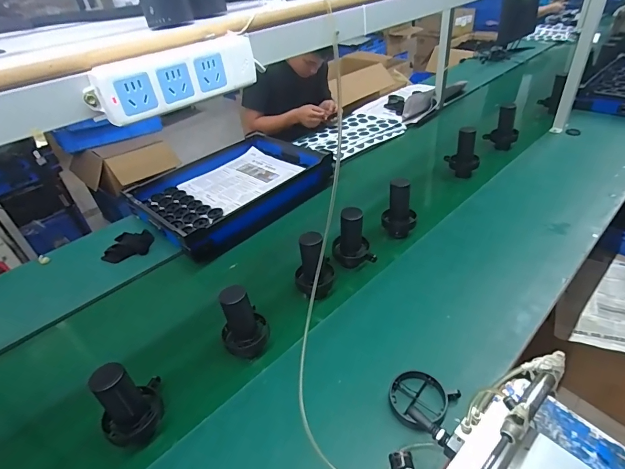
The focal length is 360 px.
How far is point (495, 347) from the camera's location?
0.701 meters

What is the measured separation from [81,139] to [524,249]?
2671 mm

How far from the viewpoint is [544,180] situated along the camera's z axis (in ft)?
3.744

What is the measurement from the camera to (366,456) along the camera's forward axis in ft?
1.959

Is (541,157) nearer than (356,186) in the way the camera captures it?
Yes

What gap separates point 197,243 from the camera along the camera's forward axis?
102.0 cm

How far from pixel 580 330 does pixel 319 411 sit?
997mm

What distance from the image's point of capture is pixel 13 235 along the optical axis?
7.183 ft

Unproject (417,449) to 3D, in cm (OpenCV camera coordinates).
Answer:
(16.5, 33.8, 56.4)

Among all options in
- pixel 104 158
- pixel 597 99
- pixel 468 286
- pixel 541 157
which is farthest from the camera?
pixel 104 158

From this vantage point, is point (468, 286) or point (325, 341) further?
point (468, 286)

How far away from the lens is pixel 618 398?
4.073 ft

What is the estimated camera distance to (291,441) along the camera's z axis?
616 mm

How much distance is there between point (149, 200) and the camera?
132.6 cm

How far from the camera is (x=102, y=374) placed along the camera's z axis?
23.36 inches

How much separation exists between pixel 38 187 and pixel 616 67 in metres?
3.336

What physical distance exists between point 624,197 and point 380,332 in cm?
88.8

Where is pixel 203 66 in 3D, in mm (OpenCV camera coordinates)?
(-118, -182, 390)

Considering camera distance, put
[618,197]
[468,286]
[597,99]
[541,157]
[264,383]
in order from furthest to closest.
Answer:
1. [597,99]
2. [541,157]
3. [618,197]
4. [468,286]
5. [264,383]

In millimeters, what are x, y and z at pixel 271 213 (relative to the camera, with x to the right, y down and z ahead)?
(-135, -70, 1192)

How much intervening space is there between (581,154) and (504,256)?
30.74 inches

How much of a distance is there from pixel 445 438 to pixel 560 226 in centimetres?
74.6

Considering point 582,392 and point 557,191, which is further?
point 582,392
